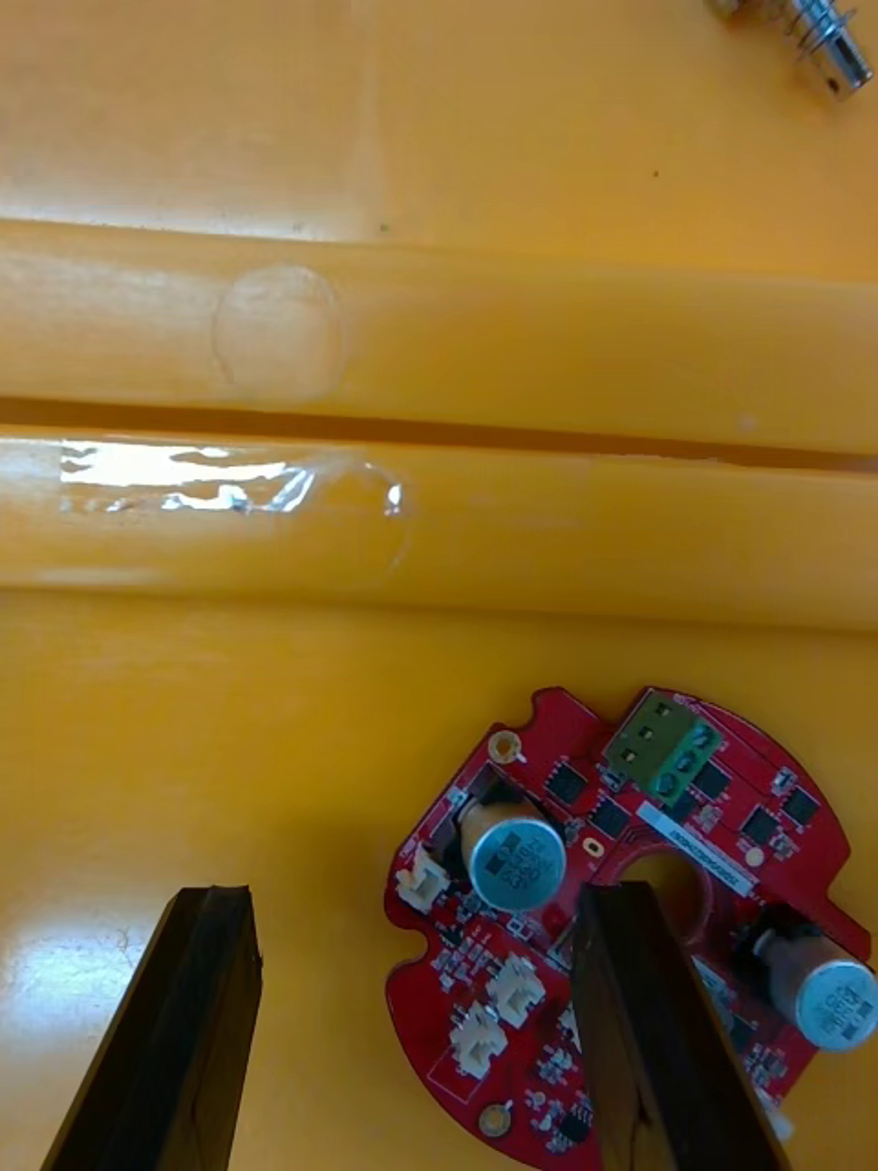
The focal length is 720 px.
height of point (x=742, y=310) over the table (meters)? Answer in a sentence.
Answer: Its height is 0.065 m.
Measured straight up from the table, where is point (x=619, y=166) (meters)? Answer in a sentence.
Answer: It's 0.000 m up.
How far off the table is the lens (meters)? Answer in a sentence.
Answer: It's 0.130 m up.
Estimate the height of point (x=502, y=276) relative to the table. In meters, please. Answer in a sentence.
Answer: Its height is 0.064 m.
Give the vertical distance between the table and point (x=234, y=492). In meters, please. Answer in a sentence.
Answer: Its height is 0.064 m.
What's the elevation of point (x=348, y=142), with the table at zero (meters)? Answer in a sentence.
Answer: Its height is 0.000 m.
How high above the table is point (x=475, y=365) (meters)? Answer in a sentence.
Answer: Its height is 0.064 m.
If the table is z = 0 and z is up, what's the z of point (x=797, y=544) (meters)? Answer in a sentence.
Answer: Its height is 0.064 m.
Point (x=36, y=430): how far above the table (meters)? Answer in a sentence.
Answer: It's 0.064 m up.
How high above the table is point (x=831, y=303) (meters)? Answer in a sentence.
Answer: Its height is 0.065 m.
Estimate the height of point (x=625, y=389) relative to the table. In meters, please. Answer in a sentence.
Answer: It's 0.064 m up.
